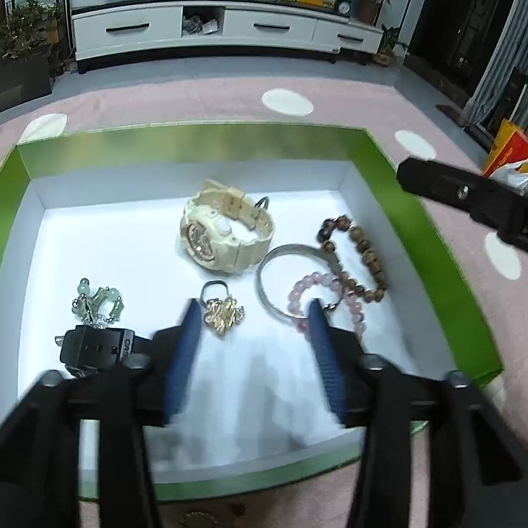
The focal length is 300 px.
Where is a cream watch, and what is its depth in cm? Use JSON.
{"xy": [225, 238], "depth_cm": 17.7}
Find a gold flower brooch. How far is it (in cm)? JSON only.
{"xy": [223, 313], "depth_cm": 18.0}
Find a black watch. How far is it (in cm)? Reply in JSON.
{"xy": [99, 346], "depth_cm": 10.7}
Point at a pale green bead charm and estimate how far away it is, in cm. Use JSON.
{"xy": [98, 303], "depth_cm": 17.0}
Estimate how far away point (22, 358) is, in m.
0.136
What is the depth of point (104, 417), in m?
0.053
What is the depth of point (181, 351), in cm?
8.6
